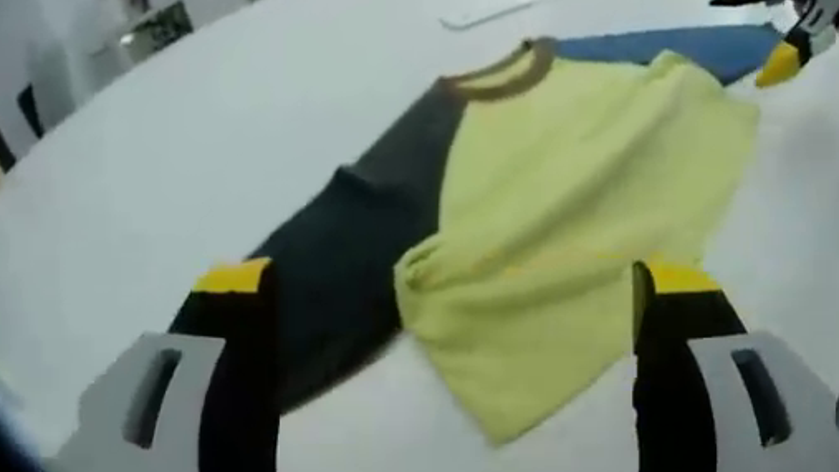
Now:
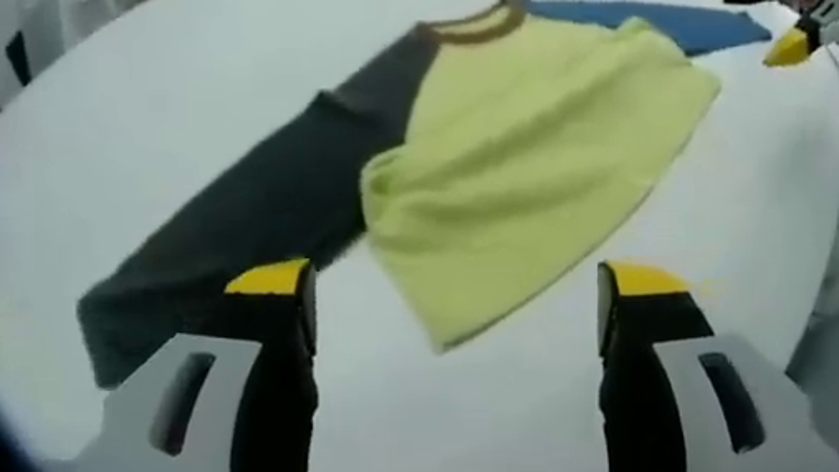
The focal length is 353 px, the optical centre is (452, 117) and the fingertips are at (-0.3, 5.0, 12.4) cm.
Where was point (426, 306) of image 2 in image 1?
[478, 404]
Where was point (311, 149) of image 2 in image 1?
[337, 237]
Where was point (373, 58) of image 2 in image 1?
[395, 123]
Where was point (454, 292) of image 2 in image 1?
[507, 388]
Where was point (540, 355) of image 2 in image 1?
[598, 439]
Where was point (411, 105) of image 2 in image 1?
[442, 177]
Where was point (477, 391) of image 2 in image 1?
out of view
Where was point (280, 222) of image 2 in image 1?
[309, 322]
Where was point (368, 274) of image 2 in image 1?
[411, 374]
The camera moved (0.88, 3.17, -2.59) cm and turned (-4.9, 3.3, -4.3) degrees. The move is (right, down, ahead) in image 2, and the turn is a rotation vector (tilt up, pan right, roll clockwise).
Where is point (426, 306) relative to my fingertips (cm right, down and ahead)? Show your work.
Match in image 1: (478, 404)
Lens distortion: too large to triangulate
Depth by eye ≈ 17.2 cm
Right of the camera ≈ -1.5 cm
Down from the camera ≈ 10.3 cm
Offset = (right, down, depth) - fingertips = (-1.5, 10.3, 17.2) - (-0.3, 5.0, 12.4) = (-1.2, 5.3, 4.8) cm
If I closed now, would that point be between the fingertips? no
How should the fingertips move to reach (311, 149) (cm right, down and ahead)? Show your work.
Match in image 1: (337, 237)
Lens distortion: too large to triangulate
Depth by eye ≈ 25.9 cm
Right of the camera ≈ -11.0 cm
Down from the camera ≈ 2.5 cm
Offset = (right, down, depth) - fingertips = (-11.0, 2.5, 25.9) - (-0.3, 5.0, 12.4) = (-10.7, -2.5, 13.5) cm
If I closed now, would that point be between the fingertips? no
